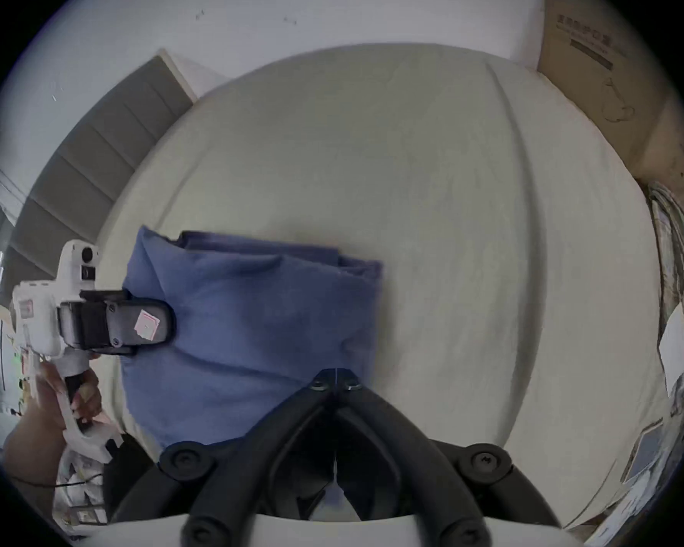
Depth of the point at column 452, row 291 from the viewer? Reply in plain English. I'd estimate 146 millimeters.
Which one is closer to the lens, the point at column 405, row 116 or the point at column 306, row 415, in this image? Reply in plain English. The point at column 306, row 415 sits closer.
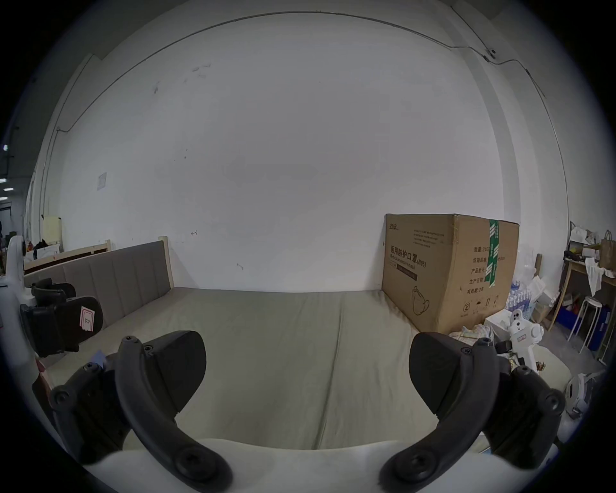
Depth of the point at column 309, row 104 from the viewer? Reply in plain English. I'd estimate 931 millimeters.
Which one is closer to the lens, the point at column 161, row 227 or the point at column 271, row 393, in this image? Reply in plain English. The point at column 271, row 393 sits closer.
